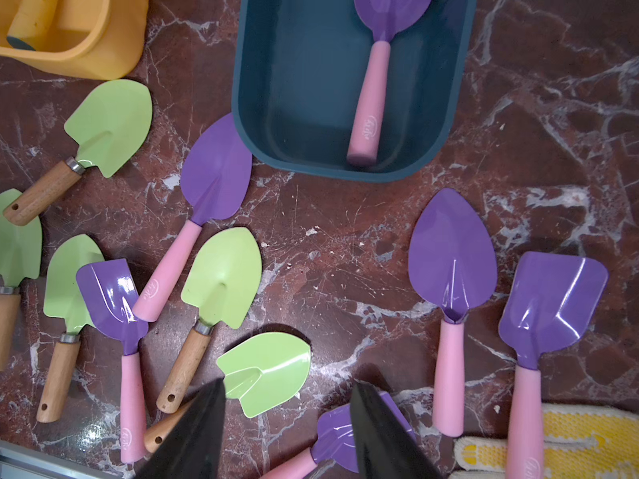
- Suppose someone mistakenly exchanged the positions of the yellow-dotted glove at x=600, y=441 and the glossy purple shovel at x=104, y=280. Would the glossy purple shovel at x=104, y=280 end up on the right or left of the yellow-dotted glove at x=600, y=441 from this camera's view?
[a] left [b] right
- b
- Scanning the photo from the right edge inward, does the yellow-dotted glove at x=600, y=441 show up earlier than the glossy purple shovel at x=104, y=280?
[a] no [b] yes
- b
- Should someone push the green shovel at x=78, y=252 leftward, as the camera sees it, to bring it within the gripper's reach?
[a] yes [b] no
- b
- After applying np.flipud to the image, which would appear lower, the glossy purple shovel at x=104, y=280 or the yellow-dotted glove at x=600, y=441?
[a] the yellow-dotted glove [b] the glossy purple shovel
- b
